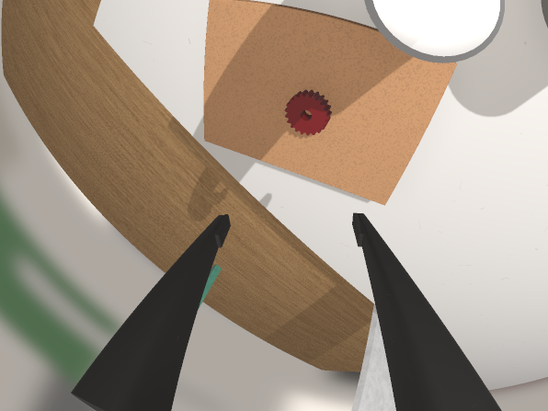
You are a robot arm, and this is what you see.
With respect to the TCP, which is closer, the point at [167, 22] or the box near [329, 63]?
the box near [329, 63]
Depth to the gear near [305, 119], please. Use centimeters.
23.1 cm
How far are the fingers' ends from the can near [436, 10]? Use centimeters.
12.3 cm
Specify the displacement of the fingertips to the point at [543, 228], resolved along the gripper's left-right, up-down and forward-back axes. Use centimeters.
33.2 cm right, then 8.8 cm down, then 8.6 cm forward
